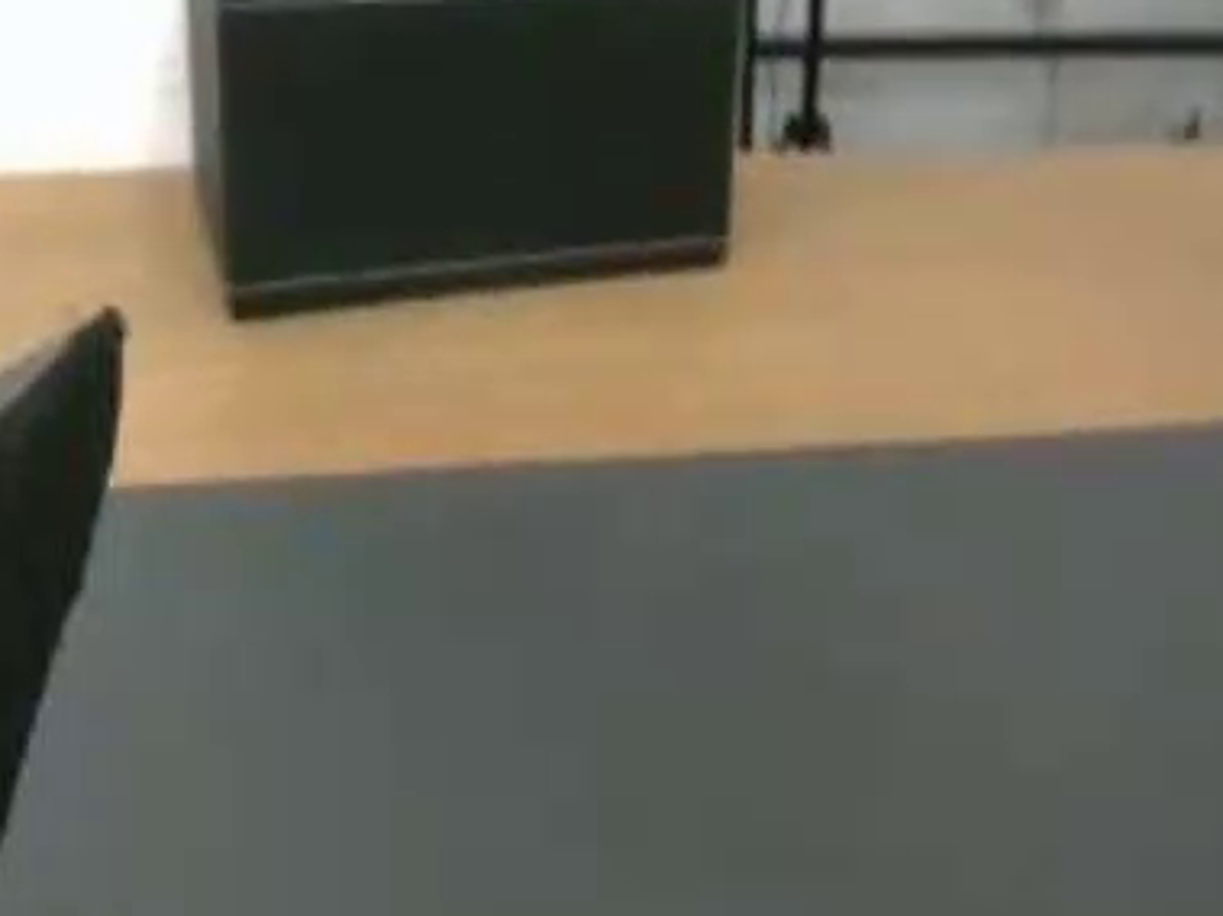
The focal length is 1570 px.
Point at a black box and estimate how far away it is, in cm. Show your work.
Pixel: (472, 98)
Opposite edges: (195, 111), (734, 96)
Span in the image = √((734 − 195)² + (111 − 96)²) = 539 px
True span ≈ 20.6 cm
Depth = focal length × true span ÷ span in the image = 1570 × 20.6 ÷ 539 = 60.0 cm
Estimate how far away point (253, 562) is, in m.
0.459
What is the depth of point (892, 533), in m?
0.484
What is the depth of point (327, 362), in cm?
56.8
